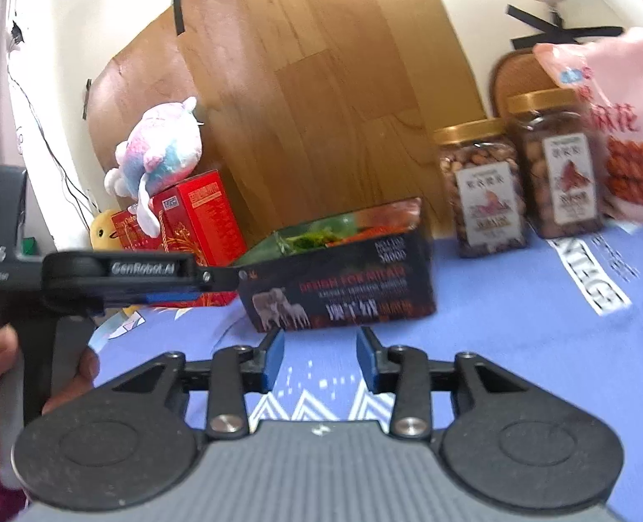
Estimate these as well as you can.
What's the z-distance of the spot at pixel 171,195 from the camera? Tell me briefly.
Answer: The spot at pixel 171,195 has a depth from the camera of 39.4cm.
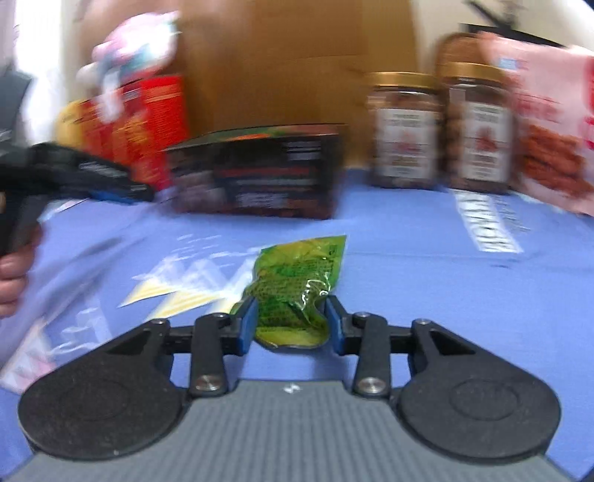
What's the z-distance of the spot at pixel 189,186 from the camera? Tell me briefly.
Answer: The spot at pixel 189,186 has a depth from the camera of 30.8cm.
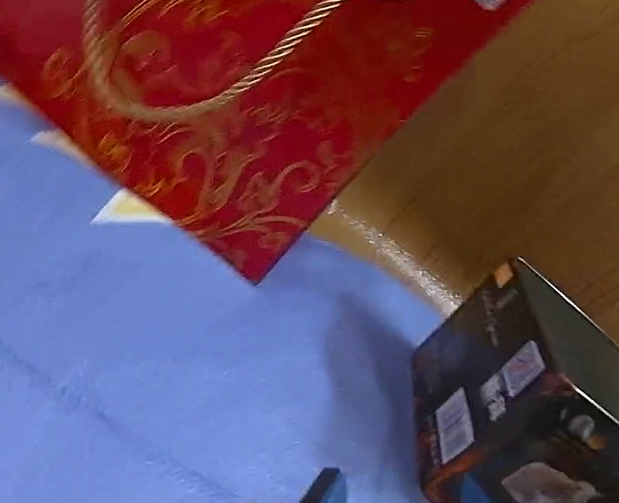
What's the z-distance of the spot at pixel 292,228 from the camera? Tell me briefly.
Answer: The spot at pixel 292,228 has a depth from the camera of 27.1cm.
